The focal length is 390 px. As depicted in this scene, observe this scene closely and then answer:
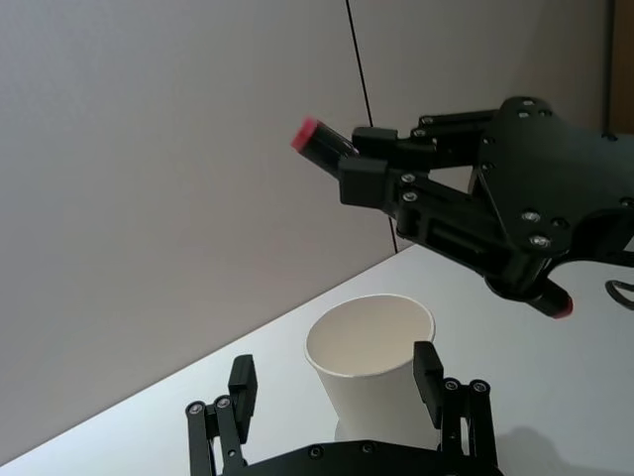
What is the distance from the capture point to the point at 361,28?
1.603 feet

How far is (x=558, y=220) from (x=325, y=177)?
0.391 m

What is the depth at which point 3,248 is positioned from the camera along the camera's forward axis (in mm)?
350

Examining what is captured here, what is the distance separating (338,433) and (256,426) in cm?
7.8

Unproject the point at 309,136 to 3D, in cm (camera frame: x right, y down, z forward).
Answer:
(-0.3, -3.7, 15.0)

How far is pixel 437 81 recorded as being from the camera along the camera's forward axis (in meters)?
0.565

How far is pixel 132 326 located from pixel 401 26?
499 mm

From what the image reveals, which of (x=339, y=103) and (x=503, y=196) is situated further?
(x=339, y=103)

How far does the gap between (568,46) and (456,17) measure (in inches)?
10.59

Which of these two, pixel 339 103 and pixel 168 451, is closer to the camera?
pixel 168 451

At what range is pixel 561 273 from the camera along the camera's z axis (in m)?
0.467

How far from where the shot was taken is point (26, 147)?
34.4 cm

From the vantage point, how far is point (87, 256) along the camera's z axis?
38.8 centimetres

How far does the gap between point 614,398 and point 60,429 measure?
521mm

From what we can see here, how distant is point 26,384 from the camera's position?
380mm

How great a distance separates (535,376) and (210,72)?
43.0 centimetres

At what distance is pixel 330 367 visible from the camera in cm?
27.2

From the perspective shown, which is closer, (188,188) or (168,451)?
(168,451)

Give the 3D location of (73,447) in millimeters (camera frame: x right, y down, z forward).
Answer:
(-243, 214, 385)

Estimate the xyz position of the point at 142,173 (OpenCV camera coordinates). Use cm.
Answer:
(-18.1, -6.1, 39.9)

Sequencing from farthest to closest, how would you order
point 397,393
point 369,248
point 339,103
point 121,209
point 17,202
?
point 369,248, point 339,103, point 121,209, point 17,202, point 397,393

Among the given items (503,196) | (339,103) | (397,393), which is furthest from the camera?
(339,103)

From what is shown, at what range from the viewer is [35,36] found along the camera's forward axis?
33.2 centimetres
